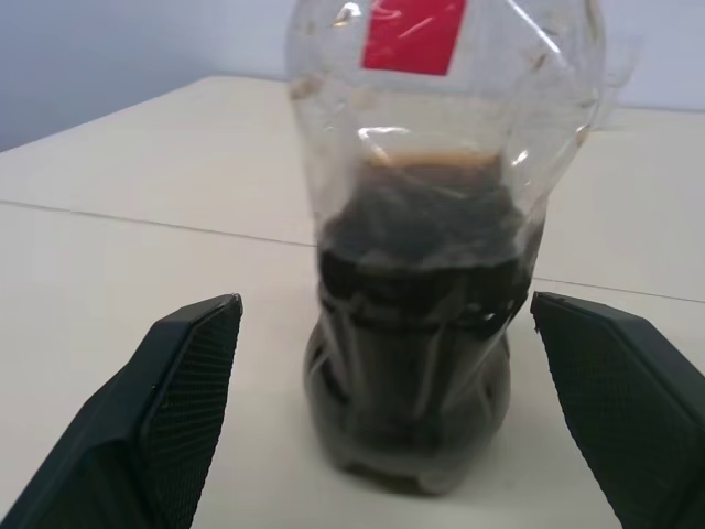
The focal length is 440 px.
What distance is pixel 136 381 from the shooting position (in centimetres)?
6.3

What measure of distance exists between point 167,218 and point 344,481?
19.3cm

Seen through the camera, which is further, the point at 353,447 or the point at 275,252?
the point at 275,252

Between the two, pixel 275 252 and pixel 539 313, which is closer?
pixel 539 313

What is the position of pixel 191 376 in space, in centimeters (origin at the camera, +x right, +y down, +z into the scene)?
(-2.6, 1.8, 7.1)

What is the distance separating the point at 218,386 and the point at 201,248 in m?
0.16

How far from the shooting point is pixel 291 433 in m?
0.12

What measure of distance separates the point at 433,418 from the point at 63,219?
0.817 ft

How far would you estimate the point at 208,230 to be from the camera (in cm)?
24.5

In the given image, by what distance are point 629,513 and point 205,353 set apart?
0.242 ft

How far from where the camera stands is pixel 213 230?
0.24 meters

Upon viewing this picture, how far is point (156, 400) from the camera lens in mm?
61

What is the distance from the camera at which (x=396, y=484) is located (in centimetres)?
12.0

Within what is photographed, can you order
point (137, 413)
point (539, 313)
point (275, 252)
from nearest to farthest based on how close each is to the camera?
point (137, 413), point (539, 313), point (275, 252)

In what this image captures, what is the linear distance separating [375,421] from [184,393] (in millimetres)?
53

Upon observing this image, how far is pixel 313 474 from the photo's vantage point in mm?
118

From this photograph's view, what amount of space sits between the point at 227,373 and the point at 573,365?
6.9cm

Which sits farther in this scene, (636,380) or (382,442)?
(382,442)

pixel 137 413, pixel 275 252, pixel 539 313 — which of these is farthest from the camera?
pixel 275 252

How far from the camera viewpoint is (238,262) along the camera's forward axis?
0.714 ft

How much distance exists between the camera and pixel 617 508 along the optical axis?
70 millimetres

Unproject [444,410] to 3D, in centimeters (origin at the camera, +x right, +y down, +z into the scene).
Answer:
(2.2, 3.5, 10.4)

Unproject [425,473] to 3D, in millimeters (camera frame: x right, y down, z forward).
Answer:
(19, 54, 112)
